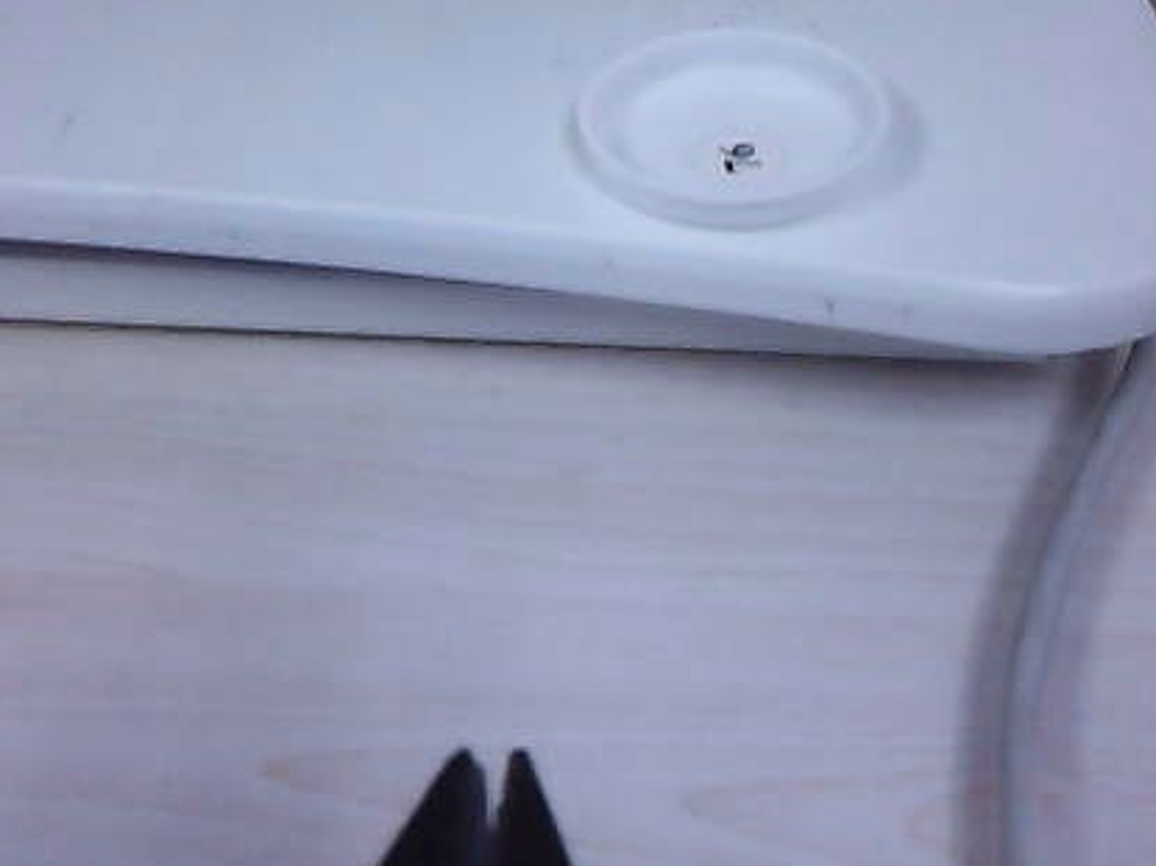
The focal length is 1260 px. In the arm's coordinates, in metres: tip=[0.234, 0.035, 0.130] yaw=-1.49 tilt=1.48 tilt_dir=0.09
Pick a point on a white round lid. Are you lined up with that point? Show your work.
White round lid: pixel (736, 126)
Where the gripper would land if lowered vertically: below the image
Offset right in the image ≈ 0.030 m
Offset up in the image ≈ 0.195 m
Image right, in the arm's axes = (cos(yaw), sin(yaw)) = (cos(-1.49), sin(-1.49)) = (0.081, -0.997)
Image up, in the arm's axes = (-sin(yaw), cos(yaw)) = (0.997, 0.081)
Move = offset right × image right + offset up × image up = 0.030 × (0.081, -0.997) + 0.195 × (0.997, 0.081) = (0.197, -0.014) m
New position = tip + move = (0.234, 0.035) + (0.197, -0.014) = (0.431, 0.021) m
Distance to move = √(0.197² + (-0.014)²) = 0.197 m
Lined up (within 0.02 m)? 0.197 ≥ 0.02, so no
